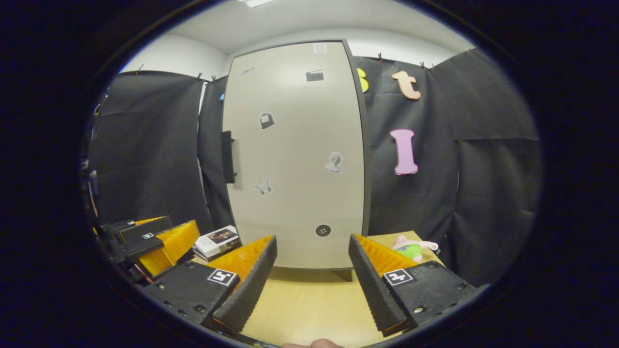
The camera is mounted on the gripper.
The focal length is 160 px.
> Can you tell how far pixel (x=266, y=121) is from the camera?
0.322 metres
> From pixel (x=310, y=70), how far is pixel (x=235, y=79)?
0.226 metres
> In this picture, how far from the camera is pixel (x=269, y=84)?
0.311 metres
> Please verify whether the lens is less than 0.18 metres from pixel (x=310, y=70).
no
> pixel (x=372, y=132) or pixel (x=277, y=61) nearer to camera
pixel (x=277, y=61)
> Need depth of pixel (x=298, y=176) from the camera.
0.326 metres
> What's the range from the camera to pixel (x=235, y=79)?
0.327 metres
